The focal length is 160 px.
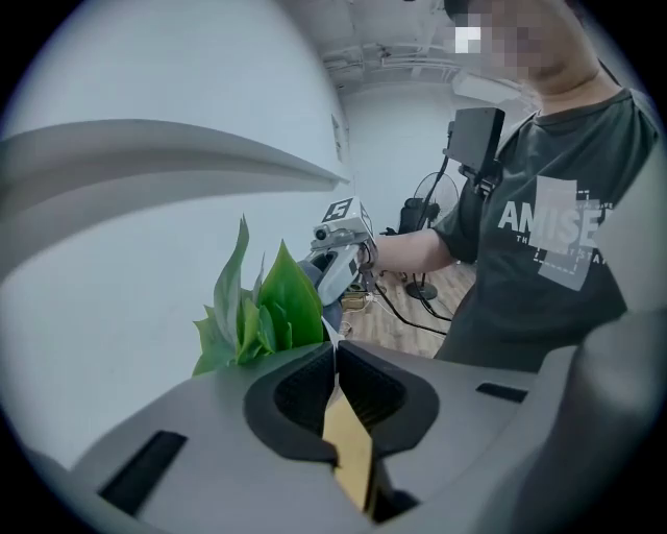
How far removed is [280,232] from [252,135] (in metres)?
0.551

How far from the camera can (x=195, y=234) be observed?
15.92 inches

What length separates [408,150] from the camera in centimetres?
205.9

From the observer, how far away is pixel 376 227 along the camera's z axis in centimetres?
265.2

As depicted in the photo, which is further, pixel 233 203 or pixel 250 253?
pixel 250 253

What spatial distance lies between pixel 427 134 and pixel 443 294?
255.5cm

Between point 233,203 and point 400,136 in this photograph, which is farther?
point 400,136

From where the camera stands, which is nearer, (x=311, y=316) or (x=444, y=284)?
(x=311, y=316)

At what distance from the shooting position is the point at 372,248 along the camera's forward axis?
26.1 centimetres

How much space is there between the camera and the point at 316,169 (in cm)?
111.7

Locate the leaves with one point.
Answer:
[264, 314]

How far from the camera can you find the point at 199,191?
0.399 m

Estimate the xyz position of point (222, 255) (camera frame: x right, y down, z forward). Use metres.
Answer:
(-0.414, -0.048, 0.515)

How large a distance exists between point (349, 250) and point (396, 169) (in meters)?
2.734

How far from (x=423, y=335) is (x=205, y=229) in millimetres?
1870

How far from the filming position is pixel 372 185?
240.6cm

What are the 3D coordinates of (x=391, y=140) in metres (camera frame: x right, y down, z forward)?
(0.943, -2.087, 2.066)

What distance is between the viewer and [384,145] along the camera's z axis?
2.127 m
